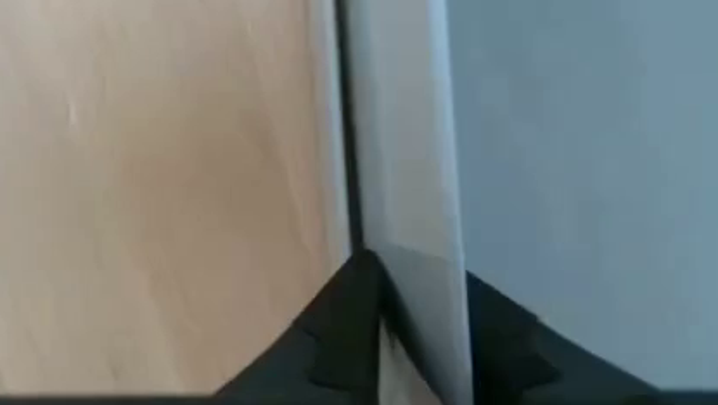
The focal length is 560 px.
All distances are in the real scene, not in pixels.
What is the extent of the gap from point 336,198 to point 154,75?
0.193 feet

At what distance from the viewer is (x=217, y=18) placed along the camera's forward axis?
144 mm

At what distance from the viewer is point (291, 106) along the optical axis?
0.153m

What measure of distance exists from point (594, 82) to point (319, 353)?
119mm

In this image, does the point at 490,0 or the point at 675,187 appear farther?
the point at 675,187

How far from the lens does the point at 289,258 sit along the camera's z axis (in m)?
0.162

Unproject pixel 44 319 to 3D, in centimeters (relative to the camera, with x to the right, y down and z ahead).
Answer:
(-8.7, 3.2, 15.1)

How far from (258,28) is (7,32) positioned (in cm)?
6.2

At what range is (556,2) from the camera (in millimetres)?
144

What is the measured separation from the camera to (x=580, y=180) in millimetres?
156

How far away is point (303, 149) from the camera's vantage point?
0.510ft

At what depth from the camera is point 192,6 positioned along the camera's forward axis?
142 millimetres

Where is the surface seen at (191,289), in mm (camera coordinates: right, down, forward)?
(-48, 25, 158)

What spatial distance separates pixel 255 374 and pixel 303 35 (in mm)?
108

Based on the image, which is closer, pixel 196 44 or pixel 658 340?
pixel 196 44

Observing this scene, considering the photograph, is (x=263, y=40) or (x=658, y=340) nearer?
(x=263, y=40)

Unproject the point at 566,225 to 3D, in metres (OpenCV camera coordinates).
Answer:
(0.057, 0.006, 0.157)

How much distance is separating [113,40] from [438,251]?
0.344ft

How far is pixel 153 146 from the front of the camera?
0.147 m

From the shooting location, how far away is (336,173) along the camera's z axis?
158 millimetres

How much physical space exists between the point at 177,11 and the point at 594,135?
116mm
